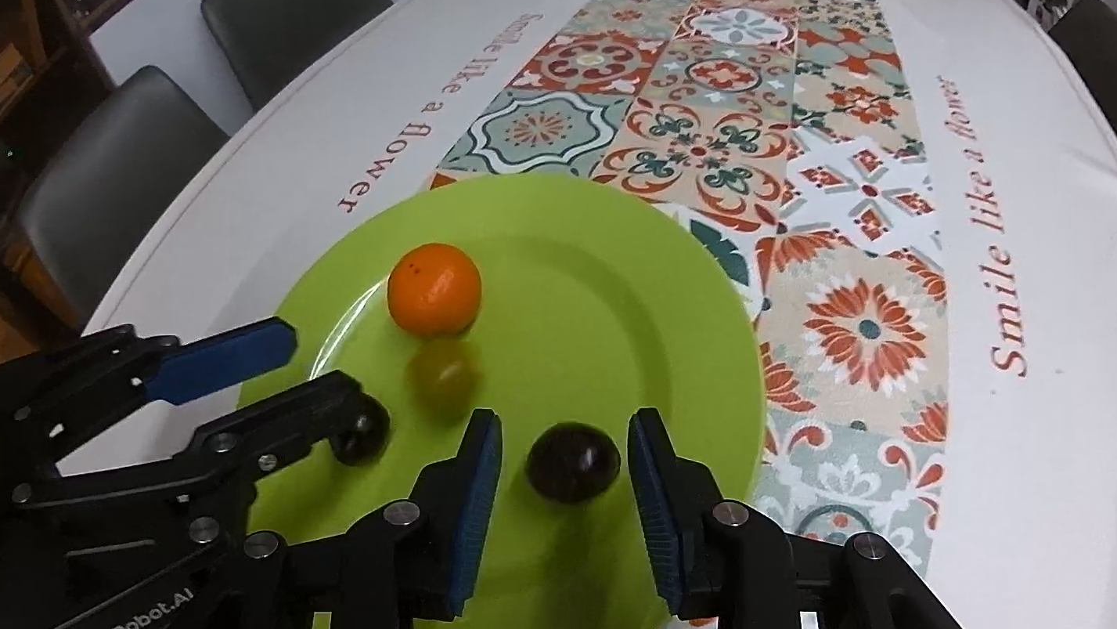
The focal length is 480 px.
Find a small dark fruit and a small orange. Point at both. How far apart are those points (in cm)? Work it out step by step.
Small dark fruit: at (363, 436), depth ≈ 16.0 cm
Small orange: at (433, 284), depth ≈ 17.9 cm
Difference across the image ≈ 6.0 cm
Depth difference = 17.9 - 16.0 = 1.9 cm
Straight-line distance = √(difference across the image² + depth difference²) = √(6.0² + 1.9²) = 6.3 cm
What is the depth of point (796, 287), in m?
0.192
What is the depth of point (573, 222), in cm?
21.1
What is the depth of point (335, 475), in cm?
16.9
